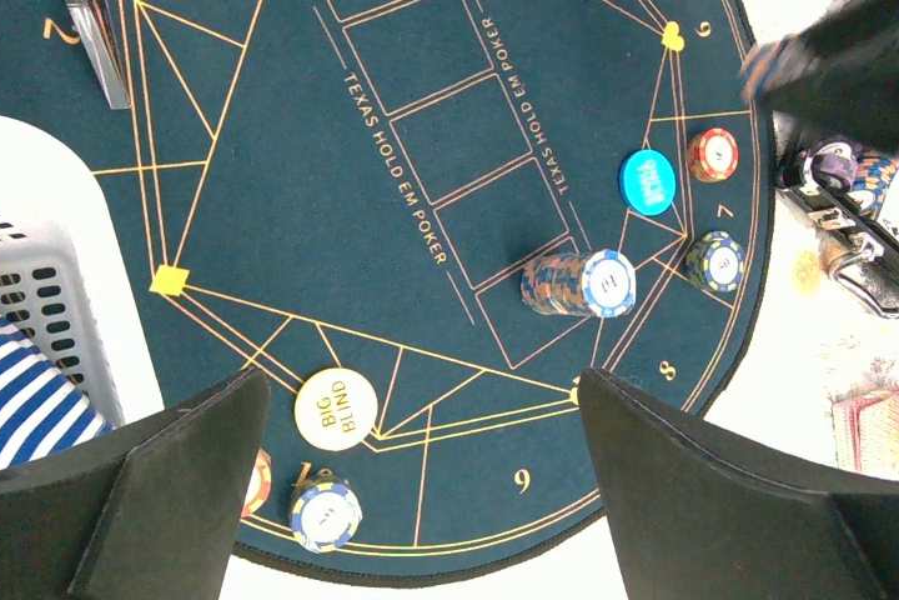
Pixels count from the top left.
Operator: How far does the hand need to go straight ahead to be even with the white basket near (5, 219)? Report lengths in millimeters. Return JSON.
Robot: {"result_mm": 101}
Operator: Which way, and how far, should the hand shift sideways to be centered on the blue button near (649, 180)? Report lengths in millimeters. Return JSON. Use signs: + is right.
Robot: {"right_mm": 168}
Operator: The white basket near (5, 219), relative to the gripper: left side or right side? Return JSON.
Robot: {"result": "left"}
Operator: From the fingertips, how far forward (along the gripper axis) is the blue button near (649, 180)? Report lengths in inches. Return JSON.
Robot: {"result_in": 10.1}
